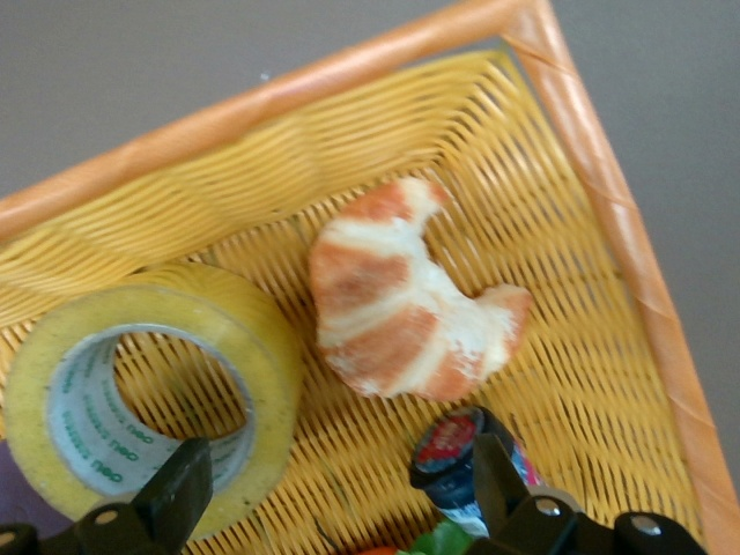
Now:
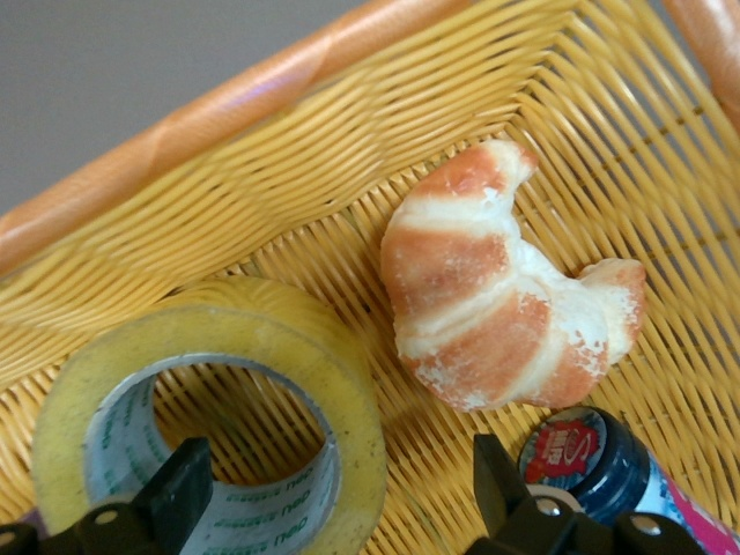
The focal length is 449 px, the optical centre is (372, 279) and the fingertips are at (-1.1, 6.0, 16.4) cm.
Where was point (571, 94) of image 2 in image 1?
[479, 147]
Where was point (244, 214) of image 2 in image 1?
[201, 214]
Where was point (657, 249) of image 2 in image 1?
[543, 281]
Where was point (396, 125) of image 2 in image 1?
[332, 156]
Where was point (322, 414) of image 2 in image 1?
[243, 383]
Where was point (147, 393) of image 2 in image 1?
[108, 353]
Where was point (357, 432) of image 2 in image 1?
[270, 401]
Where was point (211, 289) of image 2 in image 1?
[171, 272]
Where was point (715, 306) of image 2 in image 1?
[584, 335]
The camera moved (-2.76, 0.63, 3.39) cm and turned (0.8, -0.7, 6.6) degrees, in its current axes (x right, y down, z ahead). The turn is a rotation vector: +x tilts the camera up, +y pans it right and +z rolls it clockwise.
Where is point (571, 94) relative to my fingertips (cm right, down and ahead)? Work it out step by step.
Match in image 1: (479, 147)
Lens distortion: small
Corrected for the turn = (479, 147) rotated by (-0.8, 0.7, -6.6) degrees = (469, 142)
Parallax in x = 469 − 571 = -102 px
Pixels from centre = 469 − 372 = 97 px
Depth = (focal length × move right − pixels from centre × move ahead) ÷ parallax = (449 × (-2.76) − 97 × 3.39) ÷ (-102) = (-1239.24 − 328.83) ÷ (-102) = -1568.07 ÷ (-102) = 15.4 cm
Right of the camera = (x − centre x) × depth ÷ focal length = (571 − 372) × 15.4 ÷ 449 = 6.8 cm
Down from the camera = (y − centre y) × depth ÷ focal length = (94 − 279) × 15.4 ÷ 449 = -6.3 cm
From the fingertips = (right, down, depth) − fingertips = (6.8, -6.3, 15.4) − (-1.1, 6.0, 16.4) = (7.9, -12.3, -1.0) cm
Between the fingers? no
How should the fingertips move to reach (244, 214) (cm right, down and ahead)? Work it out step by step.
Match in image 1: (201, 214)
Lens distortion: small
Corrected for the turn = (201, 214) rotated by (-0.8, 0.7, -6.6) degrees = (202, 240)
Parallax in x = 202 − 244 = -42 px
Pixels from centre = 202 − 372 = -170 px
Depth = (focal length × move right − pixels from centre × move ahead) ÷ parallax = (449 × (-2.76) − (-170) × 3.39) ÷ (-42) = (-1239.24 − (-576.3)) ÷ (-42) = -662.94 ÷ (-42) = 15.8 cm
Right of the camera = (x − centre x) × depth ÷ focal length = (244 − 372) × 15.8 ÷ 449 = -4.5 cm
Down from the camera = (y − centre y) × depth ÷ focal length = (214 − 279) × 15.8 ÷ 449 = -2.3 cm
From the fingertips = (right, down, depth) − fingertips = (-4.5, -2.3, 15.8) − (-1.1, 6.0, 16.4) = (-3.4, -8.3, -0.6) cm
Between the fingers? no
